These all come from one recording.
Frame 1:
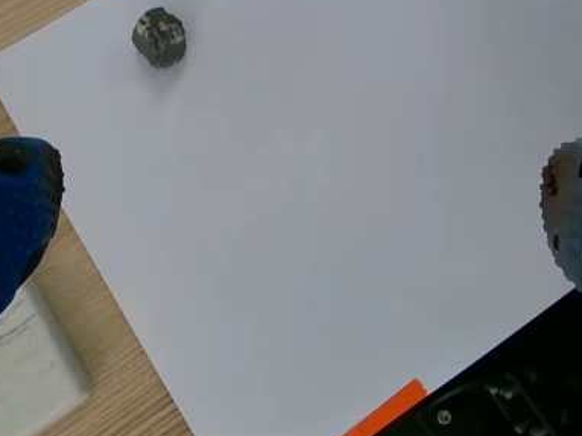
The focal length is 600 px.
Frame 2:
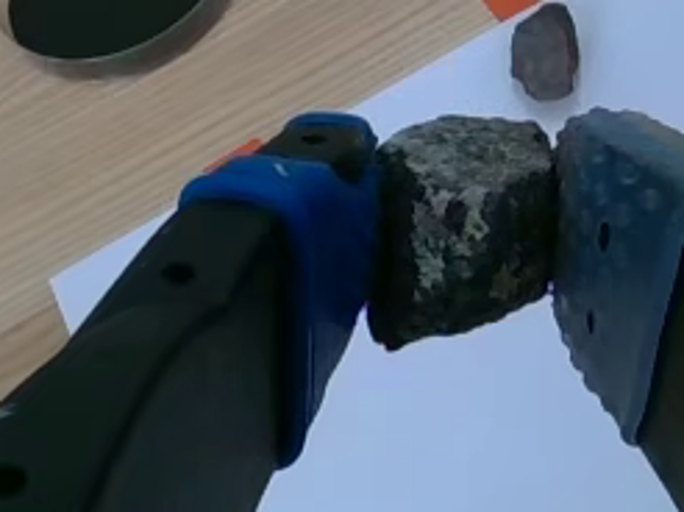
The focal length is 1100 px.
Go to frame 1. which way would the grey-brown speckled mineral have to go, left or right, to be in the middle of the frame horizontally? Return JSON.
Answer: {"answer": "right"}
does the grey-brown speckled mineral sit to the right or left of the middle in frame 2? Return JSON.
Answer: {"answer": "right"}
